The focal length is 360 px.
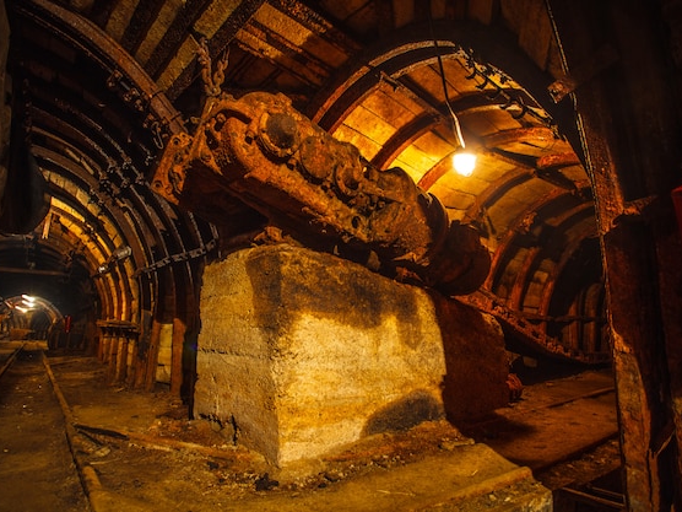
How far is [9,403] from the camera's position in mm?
6335

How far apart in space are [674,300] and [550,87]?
1.31m

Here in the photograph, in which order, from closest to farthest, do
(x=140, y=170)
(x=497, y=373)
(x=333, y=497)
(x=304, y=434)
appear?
(x=333, y=497) → (x=304, y=434) → (x=497, y=373) → (x=140, y=170)

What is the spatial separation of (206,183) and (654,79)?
3205mm

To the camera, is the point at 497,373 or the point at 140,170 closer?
the point at 497,373

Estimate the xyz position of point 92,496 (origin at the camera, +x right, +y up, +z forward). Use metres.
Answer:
(-1.78, -1.72, 2.55)

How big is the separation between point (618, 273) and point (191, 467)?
3469mm

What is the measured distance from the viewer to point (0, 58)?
2522mm

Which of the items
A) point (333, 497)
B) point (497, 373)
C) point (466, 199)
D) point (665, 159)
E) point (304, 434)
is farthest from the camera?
point (466, 199)

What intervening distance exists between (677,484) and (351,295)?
2555 mm

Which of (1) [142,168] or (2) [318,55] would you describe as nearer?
(2) [318,55]

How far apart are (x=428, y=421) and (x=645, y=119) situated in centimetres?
346

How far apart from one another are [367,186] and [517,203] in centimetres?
599

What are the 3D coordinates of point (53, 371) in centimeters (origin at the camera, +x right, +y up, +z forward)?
(-886, -355, 1092)

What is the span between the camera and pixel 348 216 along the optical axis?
11.9 feet

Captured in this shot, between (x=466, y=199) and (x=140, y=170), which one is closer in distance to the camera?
(x=140, y=170)

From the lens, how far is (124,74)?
4.29m

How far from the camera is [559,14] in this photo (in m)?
2.18

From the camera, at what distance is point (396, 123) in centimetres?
553

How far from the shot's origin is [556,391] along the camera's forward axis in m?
7.44

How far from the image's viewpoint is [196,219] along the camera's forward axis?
577 centimetres

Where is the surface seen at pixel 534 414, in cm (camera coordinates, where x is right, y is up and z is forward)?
(272, -224, 525)

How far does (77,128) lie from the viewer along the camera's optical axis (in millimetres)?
6032
